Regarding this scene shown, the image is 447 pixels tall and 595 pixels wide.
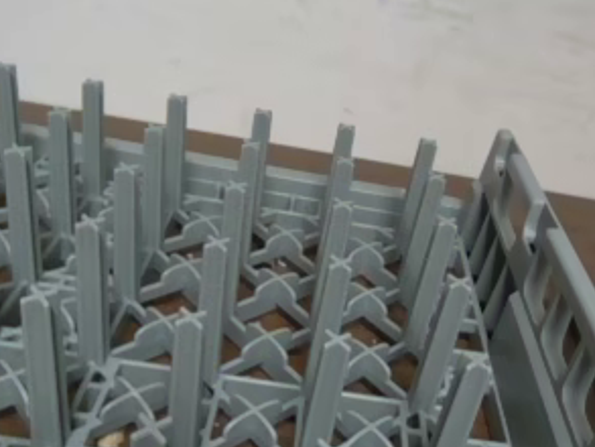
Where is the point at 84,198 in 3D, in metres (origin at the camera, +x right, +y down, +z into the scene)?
(-0.138, -0.016, 0.446)

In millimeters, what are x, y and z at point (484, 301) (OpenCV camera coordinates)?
(116, 48, 399)

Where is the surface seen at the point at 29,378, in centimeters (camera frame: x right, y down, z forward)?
(-9.8, 5.8, 24.7)

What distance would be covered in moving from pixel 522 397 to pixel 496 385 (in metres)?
0.04

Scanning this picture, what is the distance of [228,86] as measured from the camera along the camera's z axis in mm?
596

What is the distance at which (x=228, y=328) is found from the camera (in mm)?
357

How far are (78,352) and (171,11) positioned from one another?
347mm

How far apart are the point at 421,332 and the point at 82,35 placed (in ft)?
1.33

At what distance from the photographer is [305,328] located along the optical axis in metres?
0.37

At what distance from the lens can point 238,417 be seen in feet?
0.94

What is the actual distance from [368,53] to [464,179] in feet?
0.47

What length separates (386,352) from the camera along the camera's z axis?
1.135 ft

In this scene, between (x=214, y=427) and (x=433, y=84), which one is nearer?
(x=214, y=427)

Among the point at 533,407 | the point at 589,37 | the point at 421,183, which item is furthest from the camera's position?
the point at 589,37

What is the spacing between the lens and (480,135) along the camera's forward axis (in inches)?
23.55

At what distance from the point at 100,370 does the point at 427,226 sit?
0.19 meters

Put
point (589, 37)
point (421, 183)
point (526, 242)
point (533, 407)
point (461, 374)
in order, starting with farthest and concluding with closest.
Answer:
point (589, 37) → point (421, 183) → point (526, 242) → point (533, 407) → point (461, 374)

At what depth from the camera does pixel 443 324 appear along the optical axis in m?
0.29

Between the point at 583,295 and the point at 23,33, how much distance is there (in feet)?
1.68

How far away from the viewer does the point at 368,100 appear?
59.2 cm

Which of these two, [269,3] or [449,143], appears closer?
[269,3]

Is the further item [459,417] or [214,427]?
[214,427]

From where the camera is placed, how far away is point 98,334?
30.5 centimetres
